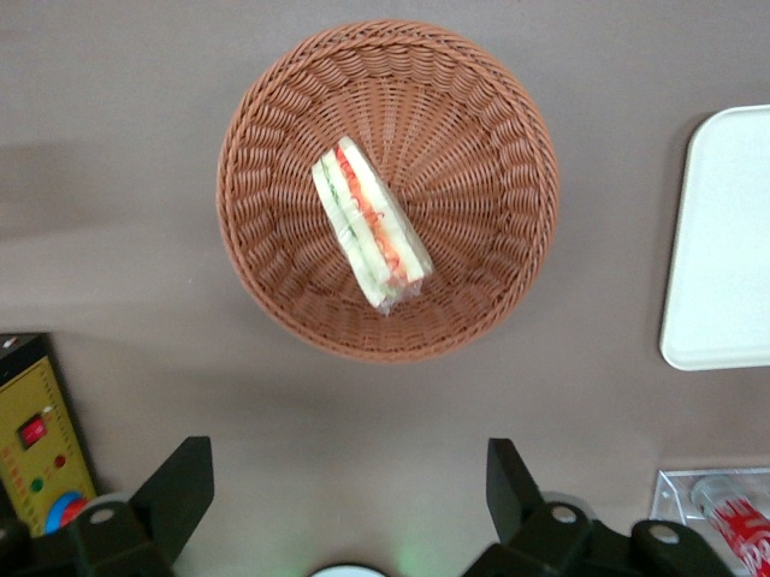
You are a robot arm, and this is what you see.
- left/right shift for the basket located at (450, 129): 6.9 cm to the right
- the basket ahead of fingertips along the gripper's pointing direction: 27.8 cm
- Image-frame vertical shift to point the fingers at the basket: Up
